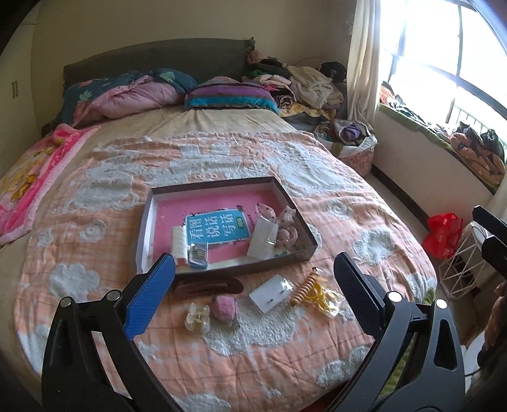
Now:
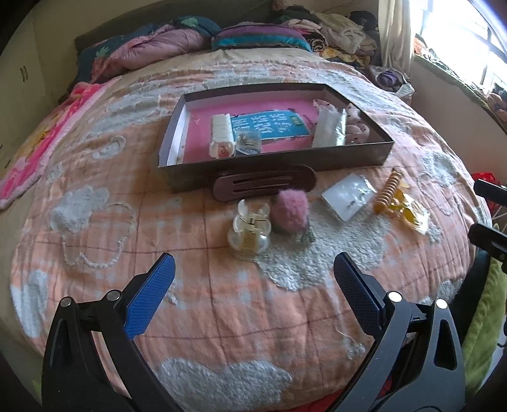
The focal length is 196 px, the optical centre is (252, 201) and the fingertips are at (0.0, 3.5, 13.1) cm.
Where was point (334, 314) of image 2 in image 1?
[254, 370]
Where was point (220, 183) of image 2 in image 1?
[178, 290]
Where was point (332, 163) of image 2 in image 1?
[260, 269]
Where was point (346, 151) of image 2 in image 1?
[272, 261]
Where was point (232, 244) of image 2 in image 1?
[187, 328]
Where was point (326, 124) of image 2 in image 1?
[260, 234]
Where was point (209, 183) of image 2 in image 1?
[171, 288]
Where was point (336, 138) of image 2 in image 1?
[266, 247]
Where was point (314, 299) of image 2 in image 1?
[239, 361]
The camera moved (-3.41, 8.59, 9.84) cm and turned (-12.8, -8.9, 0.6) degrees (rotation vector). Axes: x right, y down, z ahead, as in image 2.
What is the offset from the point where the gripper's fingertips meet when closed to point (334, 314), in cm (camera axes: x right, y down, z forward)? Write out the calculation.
Same point in image 1: (254, 370)
Lens distortion: too large to triangulate
Estimated depth ≈ 13.9 cm
Right of the camera ≈ 7.2 cm
Down from the camera ≈ 9.9 cm
Offset = (right, down, depth) - fingertips = (7.2, 9.9, 13.9) - (0.0, 3.5, 13.1) = (7.2, 6.4, 0.8) cm
Between the fingers? no
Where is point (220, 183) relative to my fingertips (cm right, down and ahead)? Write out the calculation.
Same point in image 1: (178, 290)
Lens distortion: too large to triangulate
Estimated depth ≈ 18.1 cm
Right of the camera = (x - centre x) × depth / focal length = (220 - 252) × 18.1 / 196 = -3.0 cm
Down from the camera = (y - centre y) × depth / focal length = (183 - 201) × 18.1 / 196 = -1.7 cm
Offset = (right, down, depth) - fingertips = (-3.0, -1.7, 18.1) - (0.0, 3.5, 13.1) = (-3.0, -5.2, 5.0) cm
Between the fingers? no
